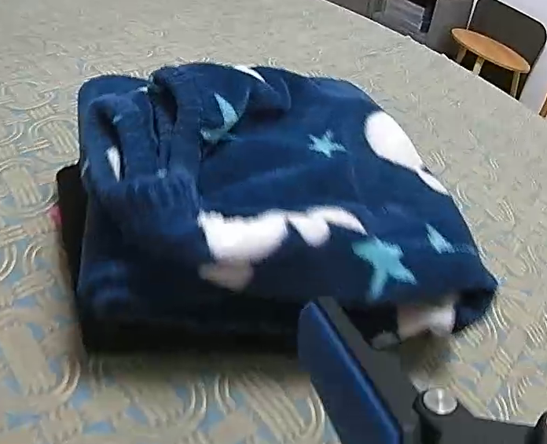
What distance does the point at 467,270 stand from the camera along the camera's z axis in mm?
321

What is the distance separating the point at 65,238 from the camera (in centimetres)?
34.7

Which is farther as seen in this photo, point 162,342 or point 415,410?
point 162,342

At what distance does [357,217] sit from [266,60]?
50.9cm

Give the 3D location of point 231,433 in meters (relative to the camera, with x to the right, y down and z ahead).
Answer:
(-0.020, 0.137, 0.292)

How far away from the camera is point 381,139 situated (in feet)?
1.29

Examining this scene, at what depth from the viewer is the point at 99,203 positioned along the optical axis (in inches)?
10.36

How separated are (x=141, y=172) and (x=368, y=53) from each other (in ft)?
2.42

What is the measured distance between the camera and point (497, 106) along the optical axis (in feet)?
2.67

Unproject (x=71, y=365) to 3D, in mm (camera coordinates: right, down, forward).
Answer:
(-133, 101, 297)

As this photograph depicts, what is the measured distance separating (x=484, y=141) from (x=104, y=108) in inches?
23.76

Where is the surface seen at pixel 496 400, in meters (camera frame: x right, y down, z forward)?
(0.197, 0.147, 0.355)

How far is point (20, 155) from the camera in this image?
44.3 centimetres

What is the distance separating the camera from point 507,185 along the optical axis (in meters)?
0.61

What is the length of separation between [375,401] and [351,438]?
0.49 inches

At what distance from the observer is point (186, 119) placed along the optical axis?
303 millimetres

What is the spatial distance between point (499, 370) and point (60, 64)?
665 mm

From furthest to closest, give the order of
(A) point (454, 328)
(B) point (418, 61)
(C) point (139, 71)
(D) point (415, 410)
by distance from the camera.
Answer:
(B) point (418, 61)
(C) point (139, 71)
(A) point (454, 328)
(D) point (415, 410)

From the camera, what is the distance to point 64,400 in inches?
10.92

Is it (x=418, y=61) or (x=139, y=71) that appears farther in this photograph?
(x=418, y=61)

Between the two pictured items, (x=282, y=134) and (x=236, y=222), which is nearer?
(x=236, y=222)

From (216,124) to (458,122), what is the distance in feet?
1.76

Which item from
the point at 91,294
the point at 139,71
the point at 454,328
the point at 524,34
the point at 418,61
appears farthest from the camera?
the point at 524,34
